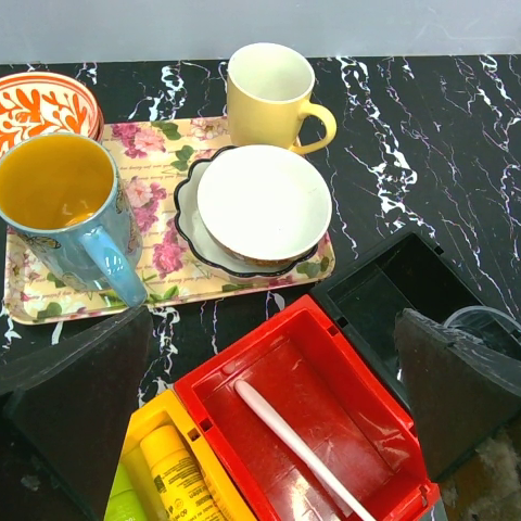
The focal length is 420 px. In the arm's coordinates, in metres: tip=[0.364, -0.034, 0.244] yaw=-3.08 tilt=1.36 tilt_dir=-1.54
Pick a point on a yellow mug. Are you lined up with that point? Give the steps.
Yellow mug: at (270, 80)
Spot straight below the gripper: (239, 418)
Offset right in the picture ≈ 0.013 m
Offset up in the picture ≈ 0.304 m
Picture right, in the arm's axes = (cos(yaw), sin(yaw)) = (cos(-3.08), sin(-3.08)) = (-0.998, -0.062)
Picture up, in the arm's axes = (-sin(yaw), cos(yaw)) = (0.062, -0.998)
Move = offset right × picture right + offset up × picture up = 0.013 × (-0.998, -0.062) + 0.304 × (0.062, -0.998) = (0.006, -0.304) m
New position = tip + move = (0.364, -0.034) + (0.006, -0.304) = (0.370, -0.338) m
Distance to move = √(0.006² + (-0.304)²) = 0.304 m
Lined up (within 0.02 m)? 0.304 ≥ 0.02, so no
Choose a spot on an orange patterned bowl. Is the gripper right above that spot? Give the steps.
Orange patterned bowl: at (17, 107)
Spot straight below the gripper: (239, 418)
Offset right in the picture ≈ -0.229 m
Offset up in the picture ≈ 0.270 m
Picture right, in the arm's axes = (cos(yaw), sin(yaw)) = (cos(-3.08), sin(-3.08)) = (-0.998, -0.062)
Picture up, in the arm's axes = (-sin(yaw), cos(yaw)) = (0.062, -0.998)
Move = offset right × picture right + offset up × picture up = -0.229 × (-0.998, -0.062) + 0.270 × (0.062, -0.998) = (0.245, -0.255) m
New position = tip + move = (0.364, -0.034) + (0.245, -0.255) = (0.609, -0.289) m
Distance to move = √(0.245² + (-0.255)²) = 0.354 m
Lined up (within 0.02 m)? 0.354 ≥ 0.02, so no
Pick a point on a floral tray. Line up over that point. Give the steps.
Floral tray: at (155, 152)
Spot straight below the gripper: (239, 418)
Offset right in the picture ≈ -0.104 m
Offset up in the picture ≈ 0.269 m
Picture right, in the arm's axes = (cos(yaw), sin(yaw)) = (cos(-3.08), sin(-3.08)) = (-0.998, -0.062)
Picture up, in the arm's axes = (-sin(yaw), cos(yaw)) = (0.062, -0.998)
Move = offset right × picture right + offset up × picture up = -0.104 × (-0.998, -0.062) + 0.269 × (0.062, -0.998) = (0.120, -0.262) m
New position = tip + move = (0.364, -0.034) + (0.120, -0.262) = (0.484, -0.296) m
Distance to move = √(0.120² + (-0.262)²) = 0.288 m
Lined up to begin with (within 0.02 m)? 0.288 ≥ 0.02, so no
